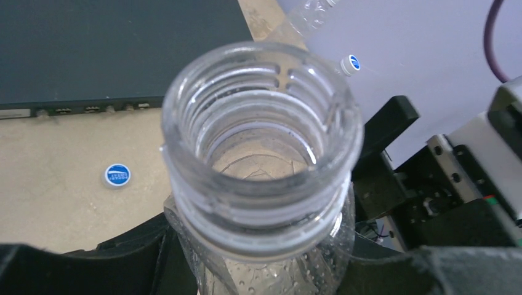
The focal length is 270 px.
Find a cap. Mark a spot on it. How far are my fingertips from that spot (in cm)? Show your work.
Where the fingertips would meet: at (251, 192), depth ≈ 14.8 cm
Cap: at (116, 175), depth ≈ 32.6 cm
Ahead = object depth − fingertip depth = 32.6 − 14.8 = 17.8 cm
Right of the fingertips ≈ -17.5 cm
Down from the fingertips ≈ 0.9 cm
Total distance = √(ahead² + right² + down²) = √(17.8² + (-17.5)² + 0.9²) = 25.0 cm
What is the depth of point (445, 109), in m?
0.69
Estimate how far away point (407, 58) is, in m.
0.68
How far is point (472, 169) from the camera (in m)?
0.16
